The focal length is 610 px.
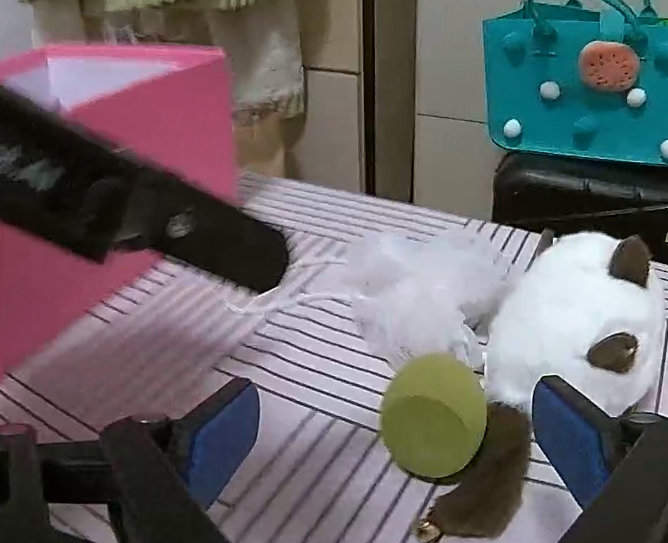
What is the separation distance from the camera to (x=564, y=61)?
0.768 meters

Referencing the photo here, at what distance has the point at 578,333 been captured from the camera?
0.212 m

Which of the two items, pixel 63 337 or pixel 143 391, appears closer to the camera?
pixel 143 391

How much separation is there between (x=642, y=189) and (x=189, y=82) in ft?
2.140

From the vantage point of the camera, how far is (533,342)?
0.221m

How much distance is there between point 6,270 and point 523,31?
2.385 feet

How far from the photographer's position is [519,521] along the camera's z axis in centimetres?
20.2

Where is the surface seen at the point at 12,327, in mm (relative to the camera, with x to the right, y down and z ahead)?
(-161, 28, 280)

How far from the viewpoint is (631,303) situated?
0.209m

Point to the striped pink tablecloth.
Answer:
(313, 474)

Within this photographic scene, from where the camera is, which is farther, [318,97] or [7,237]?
[318,97]

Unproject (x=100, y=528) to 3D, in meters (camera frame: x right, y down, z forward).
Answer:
(-0.083, 0.090, 0.195)

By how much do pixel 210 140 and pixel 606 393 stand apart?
28.2 cm

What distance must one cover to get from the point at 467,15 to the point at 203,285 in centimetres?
81.6

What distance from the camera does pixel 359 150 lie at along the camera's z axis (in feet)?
4.433

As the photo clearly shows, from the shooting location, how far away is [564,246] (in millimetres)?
236

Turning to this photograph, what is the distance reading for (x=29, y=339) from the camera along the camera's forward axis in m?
0.292

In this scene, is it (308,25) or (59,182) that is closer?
(59,182)
